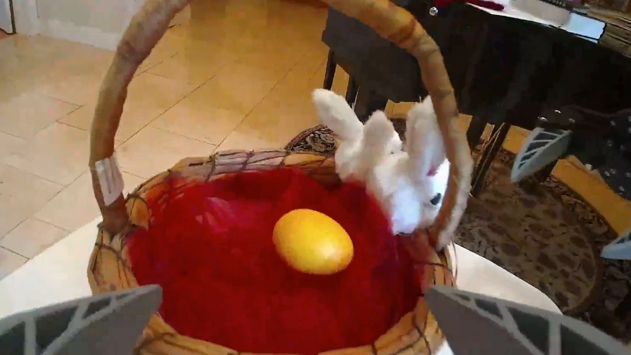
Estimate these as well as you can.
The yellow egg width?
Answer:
Approx. 54 millimeters.
